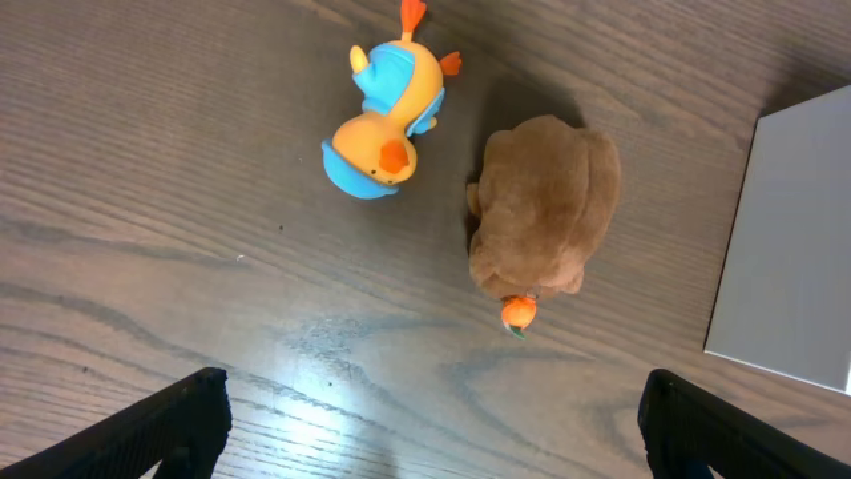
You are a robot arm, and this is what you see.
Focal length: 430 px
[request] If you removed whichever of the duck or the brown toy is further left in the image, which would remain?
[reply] The brown toy
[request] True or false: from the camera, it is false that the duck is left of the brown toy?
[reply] False
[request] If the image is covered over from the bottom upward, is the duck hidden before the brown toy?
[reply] No
